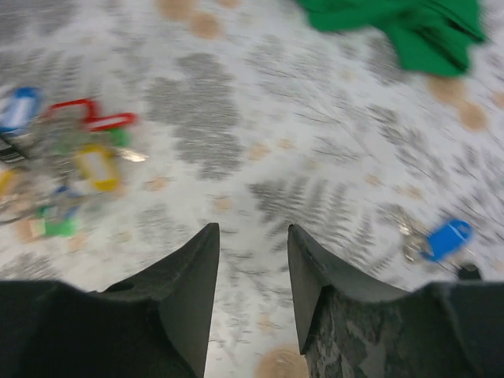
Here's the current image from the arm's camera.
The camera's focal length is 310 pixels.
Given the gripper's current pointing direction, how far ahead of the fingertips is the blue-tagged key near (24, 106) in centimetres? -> 16.3
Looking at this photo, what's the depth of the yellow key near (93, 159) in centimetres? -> 26.6
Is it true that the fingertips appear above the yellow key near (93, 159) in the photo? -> no
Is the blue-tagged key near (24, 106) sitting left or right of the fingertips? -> left
